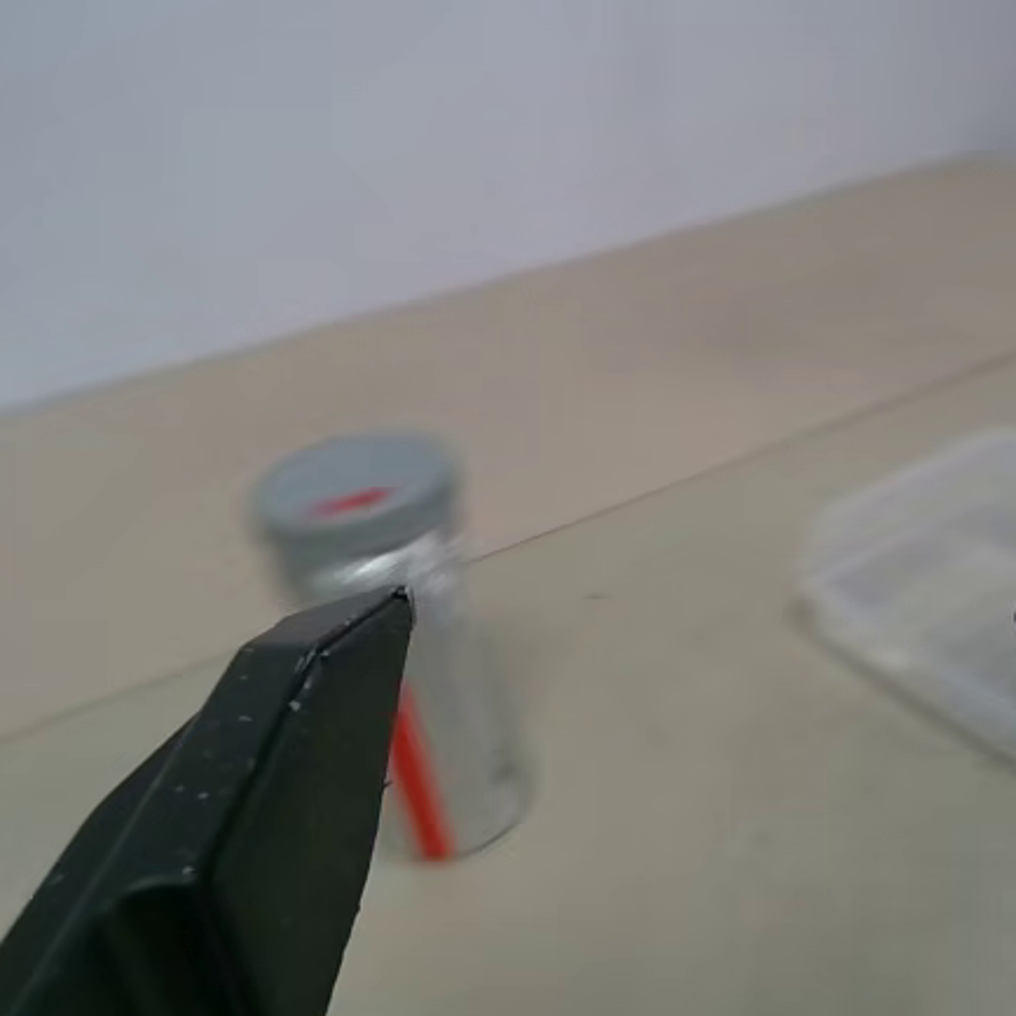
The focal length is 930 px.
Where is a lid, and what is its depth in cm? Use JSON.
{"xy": [375, 490], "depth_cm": 21.3}
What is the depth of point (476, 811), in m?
0.244
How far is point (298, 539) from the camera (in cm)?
20.6
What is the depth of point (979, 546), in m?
0.321
